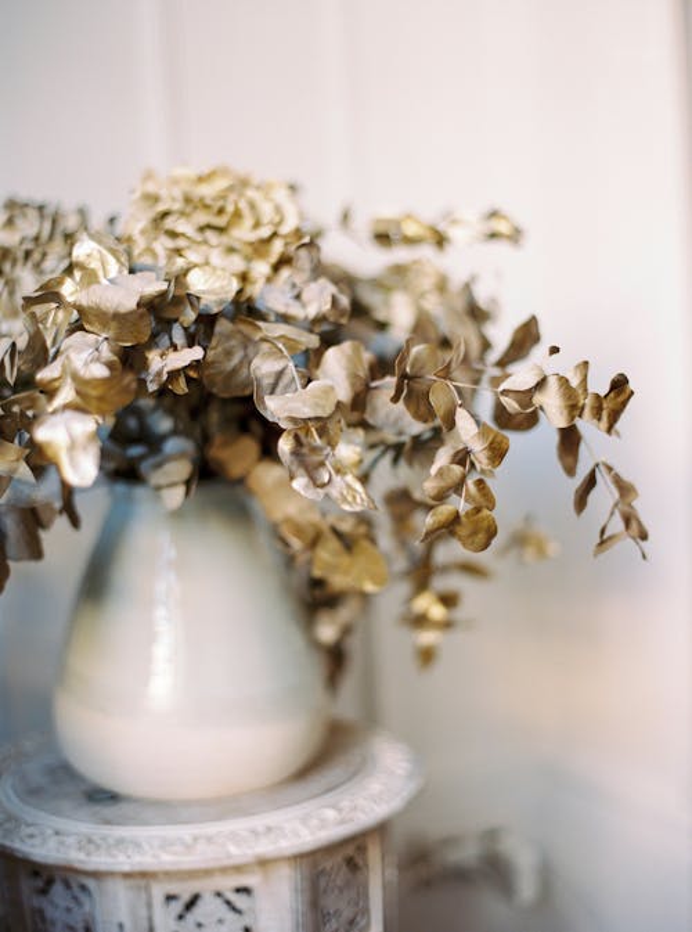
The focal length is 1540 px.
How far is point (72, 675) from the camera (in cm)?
120.1
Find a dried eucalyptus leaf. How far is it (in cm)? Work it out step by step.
Pixel: (229, 360)
Edge pixels: (229, 320), (229, 396)
Apparent size = 396 − 320 = 76 px
Physical size ≈ 5.3 cm
Distance = focal length × physical size ÷ apparent size = 1540 × 5.3 ÷ 76 = 107.4 cm
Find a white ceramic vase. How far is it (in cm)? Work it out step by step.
Pixel: (187, 655)
Edge pixels: (184, 503), (198, 796)
Apparent size = √((198 − 184)² + (796 − 503)²) = 293 px
Physical size ≈ 22.6 cm
Distance = focal length × physical size ÷ apparent size = 1540 × 22.6 ÷ 293 = 118.8 cm
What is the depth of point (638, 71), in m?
1.493
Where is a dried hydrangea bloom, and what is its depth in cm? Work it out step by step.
Pixel: (213, 230)
Edge pixels: (125, 220), (299, 240)
Apparent size = √((299 − 125)² + (240 − 220)²) = 175 px
Physical size ≈ 12.9 cm
Distance = focal length × physical size ÷ apparent size = 1540 × 12.9 ÷ 175 = 113.5 cm
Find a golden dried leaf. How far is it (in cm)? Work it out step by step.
Pixel: (87, 375)
Edge pixels: (42, 369), (136, 387)
Apparent size = √((136 − 42)² + (387 − 369)²) = 96 px
Physical size ≈ 5.9 cm
Distance = focal length × physical size ÷ apparent size = 1540 × 5.9 ÷ 96 = 94.6 cm
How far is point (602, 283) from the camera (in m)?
1.550
